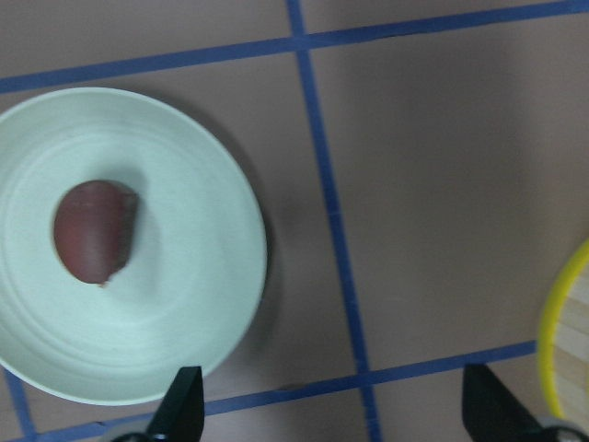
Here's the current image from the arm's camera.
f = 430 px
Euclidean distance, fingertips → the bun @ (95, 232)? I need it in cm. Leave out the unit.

16.9

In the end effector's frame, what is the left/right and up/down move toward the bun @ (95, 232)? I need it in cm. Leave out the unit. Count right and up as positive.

-13.3, 4.1

